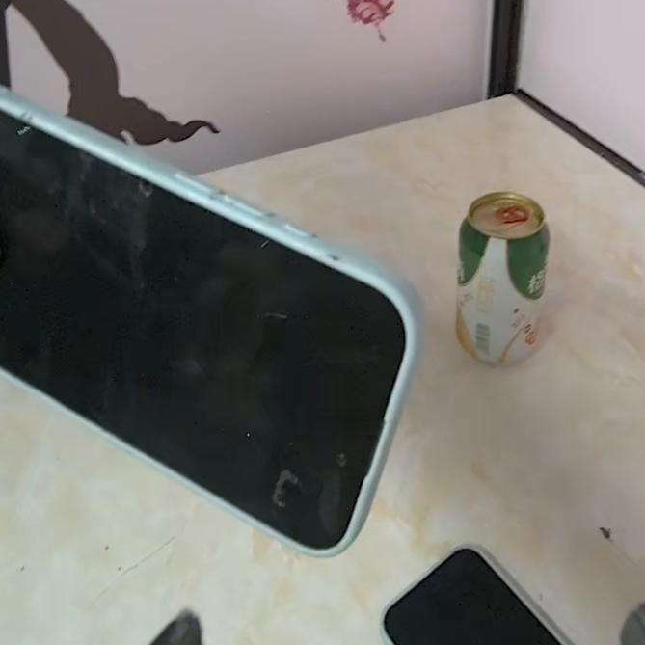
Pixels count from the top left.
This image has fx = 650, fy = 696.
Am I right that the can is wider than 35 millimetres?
yes

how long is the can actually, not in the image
about 122 millimetres

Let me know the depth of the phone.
about 166 millimetres

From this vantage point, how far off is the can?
about 457 millimetres

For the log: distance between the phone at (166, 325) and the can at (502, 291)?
about 316 millimetres

